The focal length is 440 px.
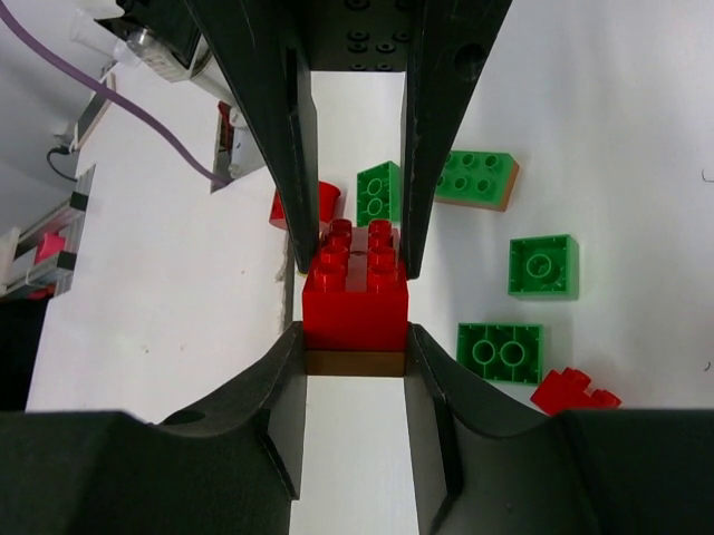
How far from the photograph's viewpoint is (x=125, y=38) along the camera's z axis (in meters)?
0.36

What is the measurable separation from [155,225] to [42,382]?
0.35 m

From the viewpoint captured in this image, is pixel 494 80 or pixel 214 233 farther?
pixel 214 233

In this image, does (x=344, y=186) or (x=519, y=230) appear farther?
(x=344, y=186)

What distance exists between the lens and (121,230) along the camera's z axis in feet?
2.07

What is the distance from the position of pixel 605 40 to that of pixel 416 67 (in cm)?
21.7

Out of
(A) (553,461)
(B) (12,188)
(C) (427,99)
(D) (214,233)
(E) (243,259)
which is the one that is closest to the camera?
(A) (553,461)

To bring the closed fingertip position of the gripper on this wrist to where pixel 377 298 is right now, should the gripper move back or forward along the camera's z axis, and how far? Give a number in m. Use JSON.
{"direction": "back", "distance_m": 0.018}

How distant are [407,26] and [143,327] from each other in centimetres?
49.4

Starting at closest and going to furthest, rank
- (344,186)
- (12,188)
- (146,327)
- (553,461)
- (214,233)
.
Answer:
(553,461)
(344,186)
(214,233)
(146,327)
(12,188)

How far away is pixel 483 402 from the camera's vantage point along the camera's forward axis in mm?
83

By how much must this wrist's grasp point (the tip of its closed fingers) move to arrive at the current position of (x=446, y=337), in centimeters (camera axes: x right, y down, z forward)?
(5.5, 1.9, 13.2)

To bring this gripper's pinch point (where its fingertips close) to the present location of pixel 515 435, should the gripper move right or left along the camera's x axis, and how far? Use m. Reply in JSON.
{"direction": "right", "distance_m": 0.017}

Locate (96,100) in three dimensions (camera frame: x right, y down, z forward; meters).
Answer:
(-0.516, -0.331, 0.835)

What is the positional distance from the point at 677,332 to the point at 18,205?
1.73 m

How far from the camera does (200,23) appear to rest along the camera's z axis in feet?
0.34

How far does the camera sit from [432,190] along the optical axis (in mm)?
136

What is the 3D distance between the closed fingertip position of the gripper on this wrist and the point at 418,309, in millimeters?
154

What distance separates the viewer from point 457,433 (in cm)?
7.0

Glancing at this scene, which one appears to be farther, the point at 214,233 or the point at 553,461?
the point at 214,233

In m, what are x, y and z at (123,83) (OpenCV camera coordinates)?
(-0.443, -0.348, 0.795)

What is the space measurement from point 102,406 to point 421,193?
0.56 m

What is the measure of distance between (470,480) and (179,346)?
454 millimetres

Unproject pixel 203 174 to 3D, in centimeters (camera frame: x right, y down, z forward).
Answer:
(-17.9, -10.9, 48.5)

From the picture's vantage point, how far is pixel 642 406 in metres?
0.21

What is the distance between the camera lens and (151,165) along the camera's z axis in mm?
620

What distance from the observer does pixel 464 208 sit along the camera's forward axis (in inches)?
11.57
